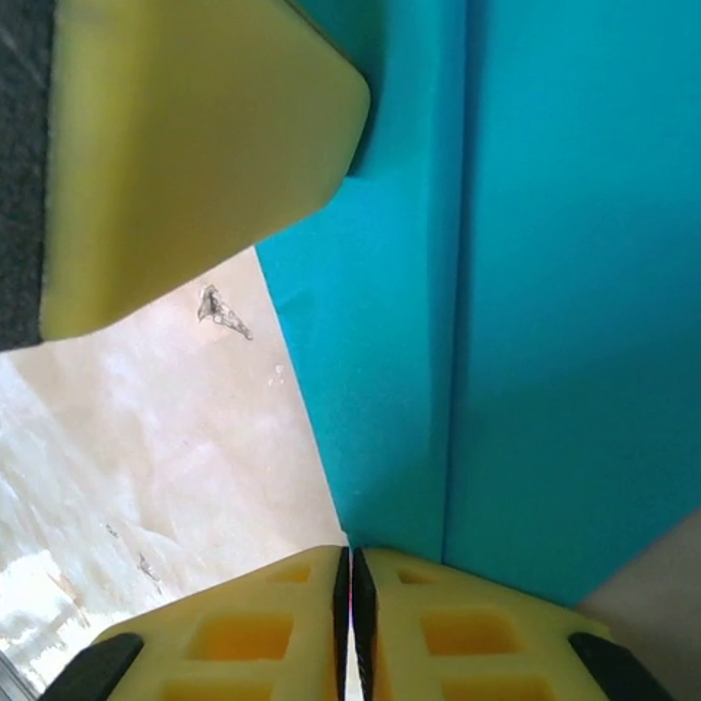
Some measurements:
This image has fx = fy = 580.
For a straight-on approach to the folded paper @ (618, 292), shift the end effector 2 centimeters right and 5 centimeters up.
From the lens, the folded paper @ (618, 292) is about 6 centimeters away.
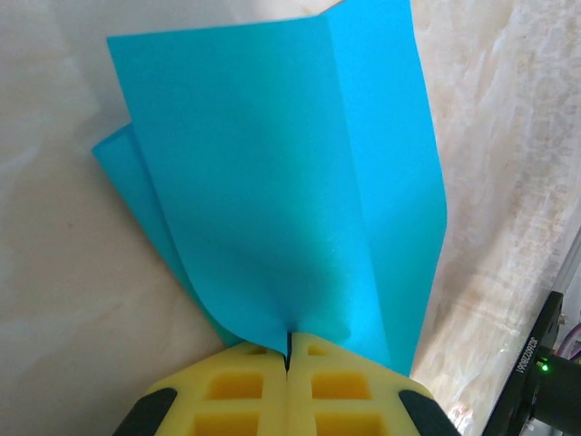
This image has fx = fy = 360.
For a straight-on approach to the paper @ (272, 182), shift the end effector 0 centimeters left and 5 centimeters up.
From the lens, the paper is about 7 centimeters away.
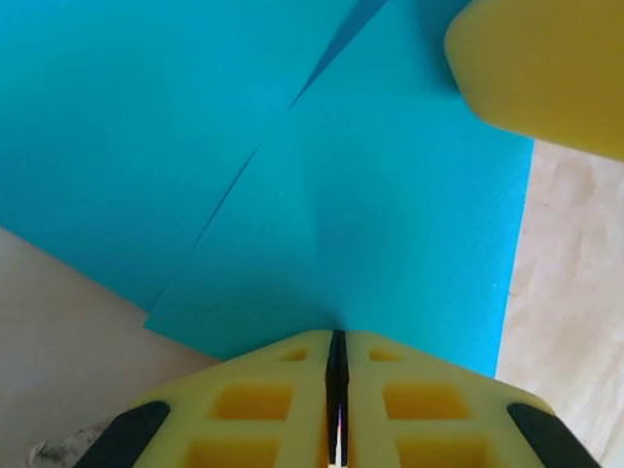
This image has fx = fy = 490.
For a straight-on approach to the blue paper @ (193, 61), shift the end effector 2 centimeters left and 6 centimeters up.
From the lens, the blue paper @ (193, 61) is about 7 centimeters away.
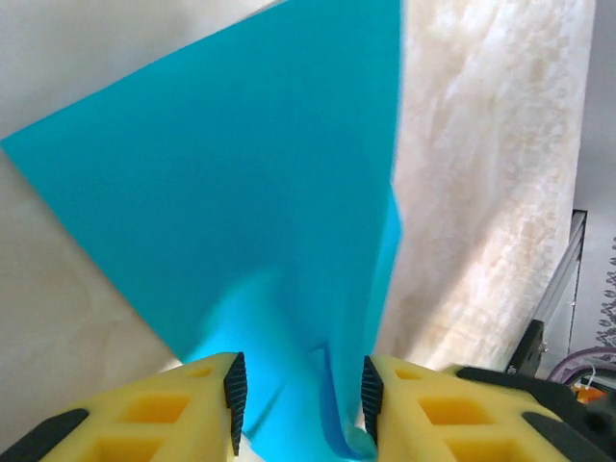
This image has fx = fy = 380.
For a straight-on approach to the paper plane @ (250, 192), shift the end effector 2 centimeters left and 4 centimeters up.
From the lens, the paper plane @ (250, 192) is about 11 centimeters away.
